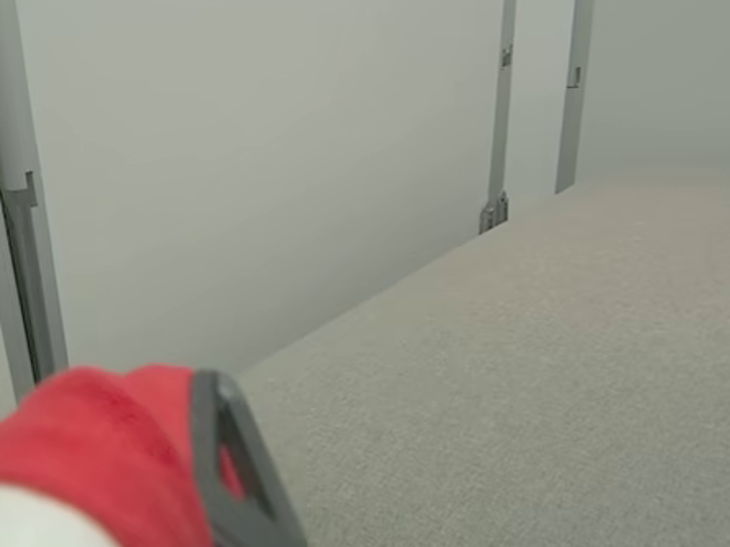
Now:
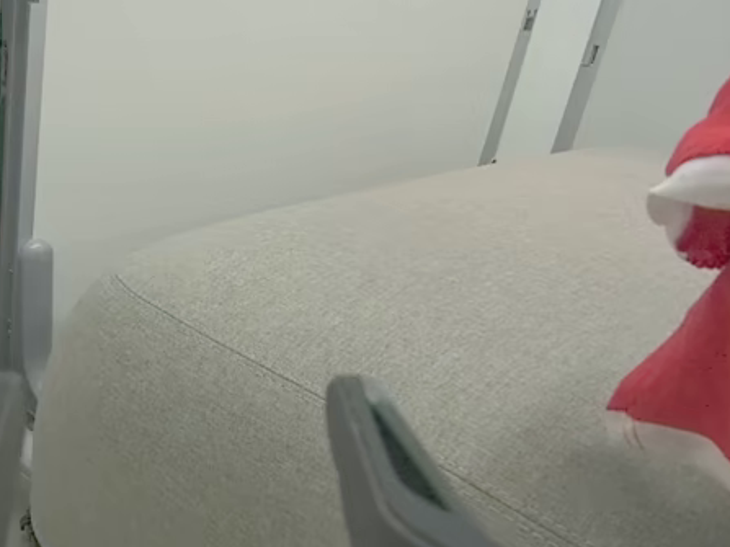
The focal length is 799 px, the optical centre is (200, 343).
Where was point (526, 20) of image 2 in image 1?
[503, 56]
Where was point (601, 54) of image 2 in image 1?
[584, 77]
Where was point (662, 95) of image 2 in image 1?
[652, 106]
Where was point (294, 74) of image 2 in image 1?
[286, 185]
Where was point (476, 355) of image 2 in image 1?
[477, 512]
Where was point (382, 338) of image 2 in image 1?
[392, 508]
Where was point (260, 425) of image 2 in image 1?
out of view
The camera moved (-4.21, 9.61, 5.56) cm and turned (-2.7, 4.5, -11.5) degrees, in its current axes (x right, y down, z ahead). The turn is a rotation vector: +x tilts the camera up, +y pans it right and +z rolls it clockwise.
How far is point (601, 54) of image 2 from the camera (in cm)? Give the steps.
Same point in image 1: (584, 77)
Lens distortion: small
Without the rotation = (584, 77) rotated by (2.7, -4.5, 11.5) degrees = (562, 120)
Disparity in y = 120 − 54 = 66 px
Pixels from centre = 120 − 343 = -223 px
Depth = (focal length × move down − pixels from centre × move ahead) ÷ disparity = (799 × 9.61 − (-223) × 5.56) ÷ 66 = (7678.39 − (-1239.88)) ÷ 66 = 8918.27 ÷ 66 = 135.1 cm
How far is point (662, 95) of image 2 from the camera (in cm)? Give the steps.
Same point in image 1: (652, 106)
Lens distortion: small
Without the rotation = (652, 106) rotated by (2.7, -4.5, 11.5) degrees = (618, 162)
Disparity in y = 162 − 95 = 67 px
Pixels from centre = 162 − 343 = -181 px
Depth = (focal length × move down − pixels from centre × move ahead) ÷ disparity = (799 × 9.61 − (-181) × 5.56) ÷ 67 = (7678.39 − (-1006.36)) ÷ 67 = 8684.75 ÷ 67 = 129.6 cm
